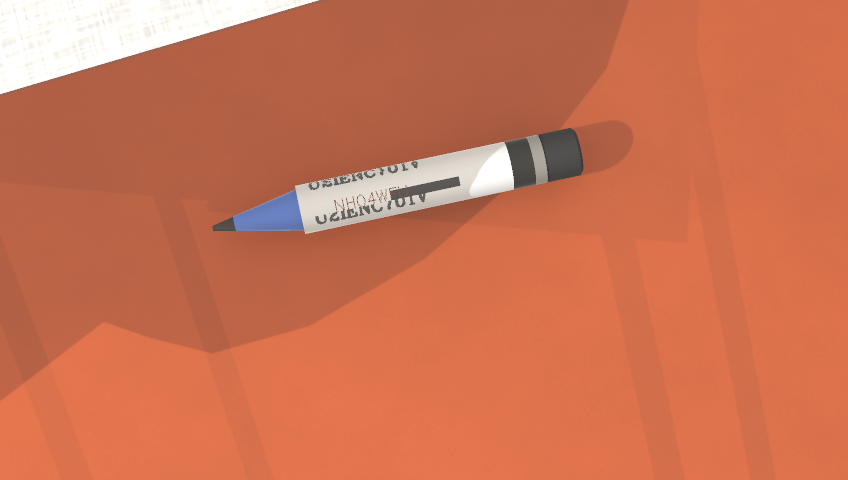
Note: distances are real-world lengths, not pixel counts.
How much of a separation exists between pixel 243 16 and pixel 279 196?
2.556 ft

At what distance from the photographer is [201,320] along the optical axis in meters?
0.564

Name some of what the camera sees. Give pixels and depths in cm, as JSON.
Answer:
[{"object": "marker", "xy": [417, 185], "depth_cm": 56.0}]

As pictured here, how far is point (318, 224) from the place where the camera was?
0.561 meters

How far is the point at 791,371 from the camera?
0.559 meters

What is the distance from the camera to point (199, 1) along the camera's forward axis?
52.14 inches

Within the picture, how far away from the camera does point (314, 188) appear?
22.08 inches

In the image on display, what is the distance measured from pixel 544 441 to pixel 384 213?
0.311 ft

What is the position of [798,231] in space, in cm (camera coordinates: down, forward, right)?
(-0.3, 57.3, 13.1)

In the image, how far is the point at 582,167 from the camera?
0.567 metres

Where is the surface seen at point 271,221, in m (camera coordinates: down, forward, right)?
(-0.006, 0.561, -0.052)

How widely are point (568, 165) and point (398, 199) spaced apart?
60 millimetres

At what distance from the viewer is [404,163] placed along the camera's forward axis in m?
0.566

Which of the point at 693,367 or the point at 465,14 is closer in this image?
the point at 693,367

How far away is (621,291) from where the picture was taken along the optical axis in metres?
0.567

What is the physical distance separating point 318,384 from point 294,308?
0.028 metres
